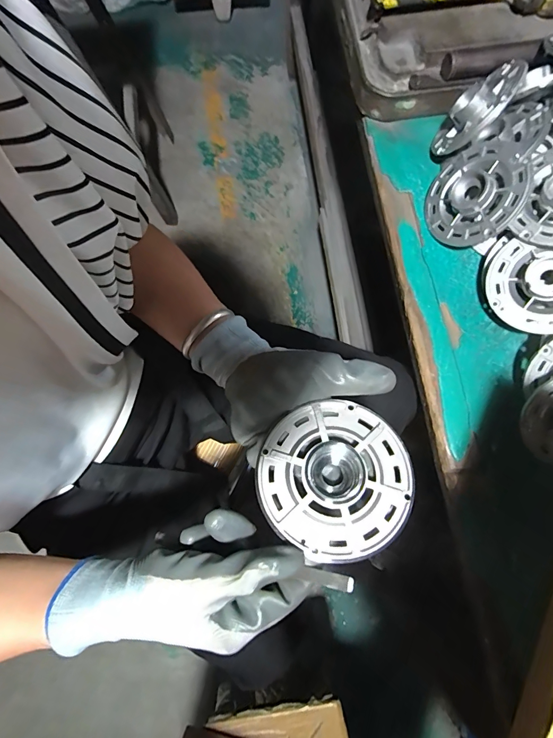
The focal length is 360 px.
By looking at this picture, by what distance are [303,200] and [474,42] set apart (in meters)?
0.845

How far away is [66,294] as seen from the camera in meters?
0.211

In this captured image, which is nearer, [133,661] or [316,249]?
[133,661]

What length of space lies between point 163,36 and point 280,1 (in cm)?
50.9

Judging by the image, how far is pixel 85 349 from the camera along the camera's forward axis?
0.827 ft

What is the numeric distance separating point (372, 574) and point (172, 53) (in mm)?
1880

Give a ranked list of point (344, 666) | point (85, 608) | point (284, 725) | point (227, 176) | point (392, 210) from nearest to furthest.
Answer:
point (85, 608) < point (392, 210) < point (284, 725) < point (344, 666) < point (227, 176)

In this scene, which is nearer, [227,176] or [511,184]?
[511,184]

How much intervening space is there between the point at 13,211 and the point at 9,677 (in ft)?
4.115

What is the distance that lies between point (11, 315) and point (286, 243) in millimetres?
1082

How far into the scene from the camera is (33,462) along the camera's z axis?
279mm

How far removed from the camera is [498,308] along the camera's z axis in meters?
0.399

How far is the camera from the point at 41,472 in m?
0.290

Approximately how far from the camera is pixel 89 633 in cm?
23.2

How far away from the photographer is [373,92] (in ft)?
1.513

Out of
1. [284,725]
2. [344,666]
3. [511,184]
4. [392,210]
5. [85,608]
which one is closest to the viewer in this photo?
[85,608]

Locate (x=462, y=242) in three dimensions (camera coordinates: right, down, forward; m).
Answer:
(0.215, -0.146, 0.421)

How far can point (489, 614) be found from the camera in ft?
1.191

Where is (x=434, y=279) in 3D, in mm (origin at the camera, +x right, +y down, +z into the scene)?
(191, -108, 439)

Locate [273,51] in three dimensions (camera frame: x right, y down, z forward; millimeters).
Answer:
(-11, -1214, 1394)

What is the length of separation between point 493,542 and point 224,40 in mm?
1857

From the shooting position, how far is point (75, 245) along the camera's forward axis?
0.658ft

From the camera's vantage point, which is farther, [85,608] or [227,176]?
[227,176]
